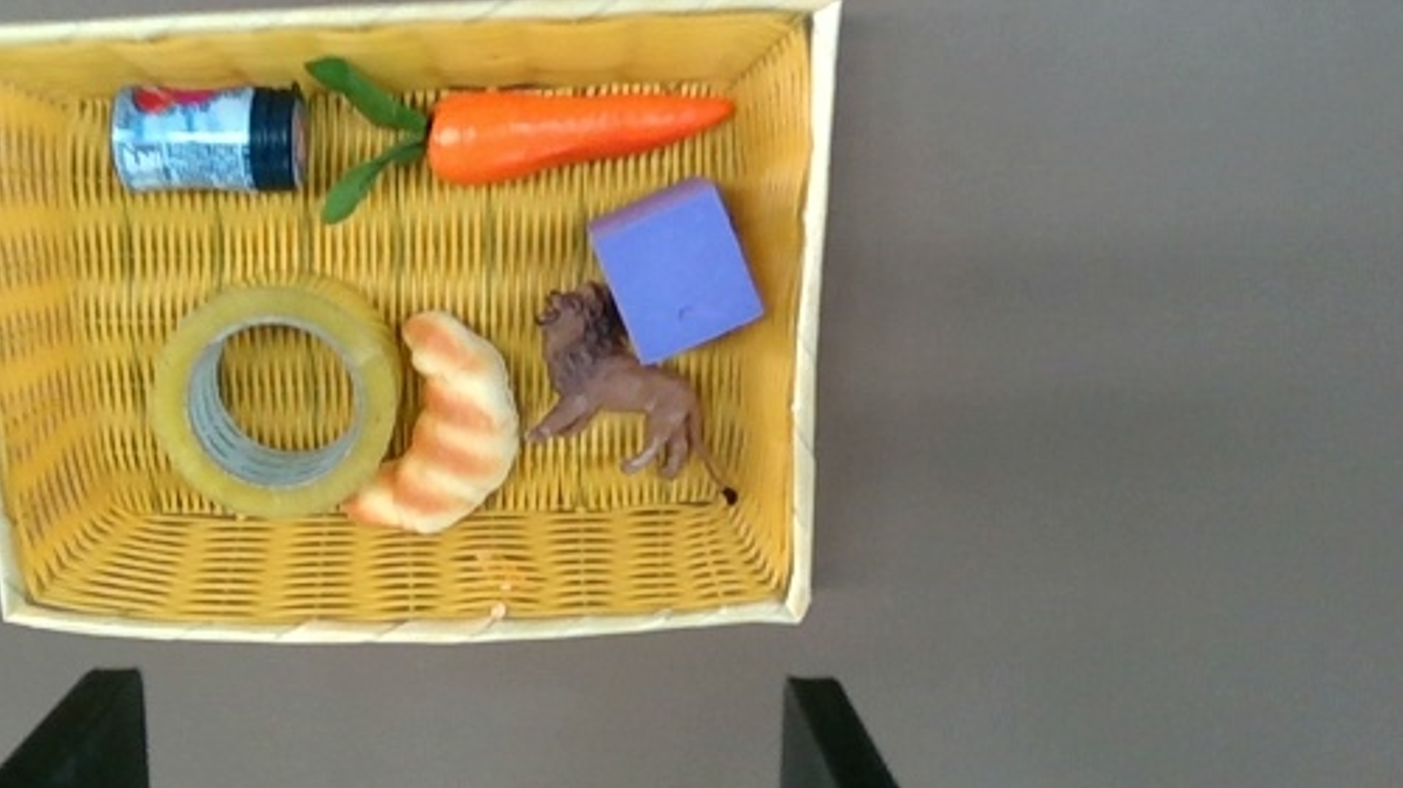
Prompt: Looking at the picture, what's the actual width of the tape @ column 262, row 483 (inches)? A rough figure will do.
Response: 4 in, roughly.

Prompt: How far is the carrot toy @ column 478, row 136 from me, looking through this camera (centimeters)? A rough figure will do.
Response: I'd say 49 cm.

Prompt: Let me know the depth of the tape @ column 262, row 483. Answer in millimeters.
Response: Looks like 508 mm.

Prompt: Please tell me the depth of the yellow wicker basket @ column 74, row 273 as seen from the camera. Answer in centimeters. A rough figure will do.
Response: Around 53 cm.

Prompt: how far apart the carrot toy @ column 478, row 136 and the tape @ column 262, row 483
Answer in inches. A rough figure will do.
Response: Roughly 8 in.

